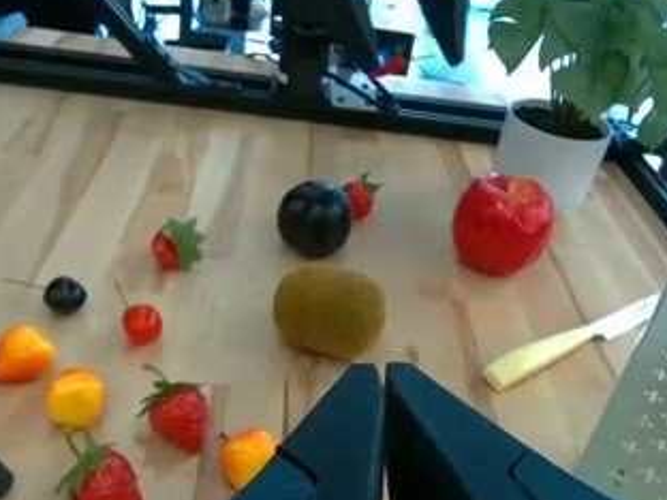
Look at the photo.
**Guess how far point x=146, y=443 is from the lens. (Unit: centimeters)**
Approx. 37.1 cm

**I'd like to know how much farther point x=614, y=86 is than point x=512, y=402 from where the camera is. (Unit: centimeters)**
Approx. 9.2 cm

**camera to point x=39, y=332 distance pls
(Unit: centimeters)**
Approx. 43.0 cm

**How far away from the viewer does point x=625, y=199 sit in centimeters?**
Approx. 71.5 cm

